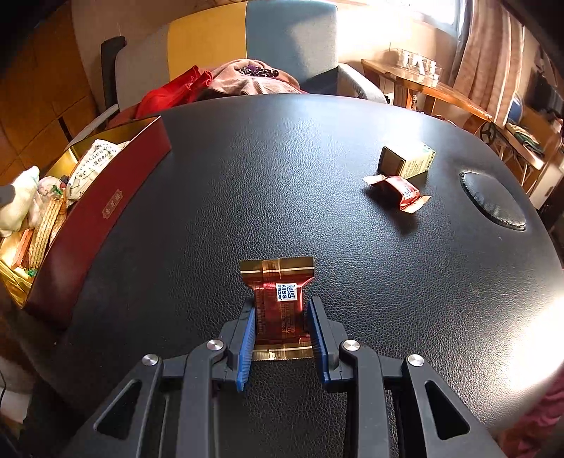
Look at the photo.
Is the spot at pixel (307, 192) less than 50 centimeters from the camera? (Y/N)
Y
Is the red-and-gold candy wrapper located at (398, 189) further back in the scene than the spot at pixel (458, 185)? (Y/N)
N
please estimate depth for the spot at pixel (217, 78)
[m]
Around 0.464 meters.
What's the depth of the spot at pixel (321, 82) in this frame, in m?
Its depth is about 0.700 meters.
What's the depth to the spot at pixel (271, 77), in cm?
Approximately 51.8 centimeters.
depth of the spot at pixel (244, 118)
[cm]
The camera is 29.4 centimeters from the spot at pixel (244, 118).
